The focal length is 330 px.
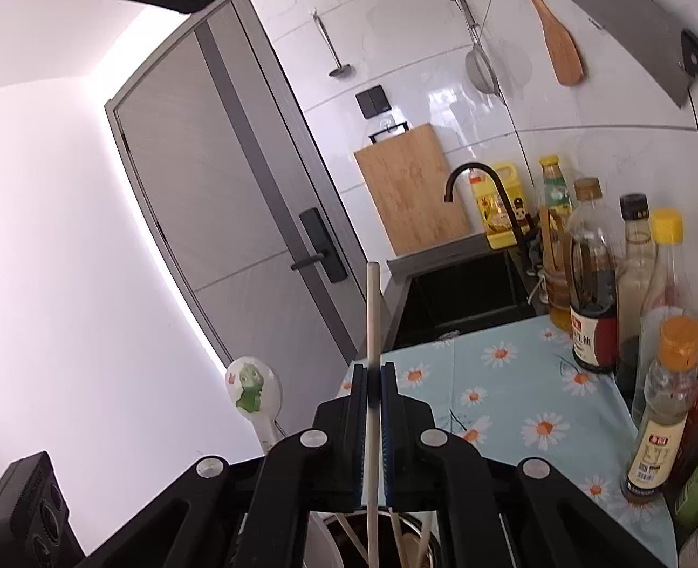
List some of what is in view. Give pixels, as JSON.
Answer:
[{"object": "bottles", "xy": [666, 410]}, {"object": "single pale chopstick", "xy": [372, 313]}]

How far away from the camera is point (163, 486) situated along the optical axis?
1.110 meters

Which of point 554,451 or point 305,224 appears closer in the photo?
point 554,451

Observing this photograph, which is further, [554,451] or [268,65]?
[268,65]

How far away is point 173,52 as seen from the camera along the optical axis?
0.989 metres

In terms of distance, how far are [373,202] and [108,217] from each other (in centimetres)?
120.2

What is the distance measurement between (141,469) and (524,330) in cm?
150.8

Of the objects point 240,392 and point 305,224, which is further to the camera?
point 305,224

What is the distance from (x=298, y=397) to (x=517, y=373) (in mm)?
1305

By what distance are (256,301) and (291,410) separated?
63.6cm

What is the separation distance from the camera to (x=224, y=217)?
4.095 feet

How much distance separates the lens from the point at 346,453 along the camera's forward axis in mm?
75

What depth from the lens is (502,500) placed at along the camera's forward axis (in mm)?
60

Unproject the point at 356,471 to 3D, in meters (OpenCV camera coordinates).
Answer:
(0.001, 0.044, 0.070)

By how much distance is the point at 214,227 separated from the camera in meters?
1.281

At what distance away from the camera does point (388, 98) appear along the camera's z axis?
888 mm

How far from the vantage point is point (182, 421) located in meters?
1.328

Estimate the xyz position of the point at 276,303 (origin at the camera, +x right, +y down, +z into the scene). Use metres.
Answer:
(-0.298, 0.078, 1.351)
